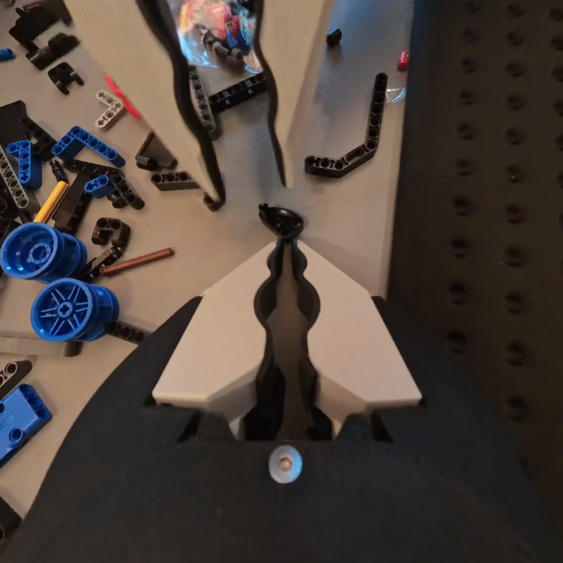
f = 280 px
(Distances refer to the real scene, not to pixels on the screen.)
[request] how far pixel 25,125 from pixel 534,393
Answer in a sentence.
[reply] It's about 310 mm.
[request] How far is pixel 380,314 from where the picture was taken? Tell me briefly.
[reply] Roughly 87 mm from the viewpoint.
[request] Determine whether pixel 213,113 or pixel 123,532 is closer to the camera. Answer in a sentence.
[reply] The nearer one is pixel 123,532.
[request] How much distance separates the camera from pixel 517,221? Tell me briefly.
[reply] Around 126 mm.
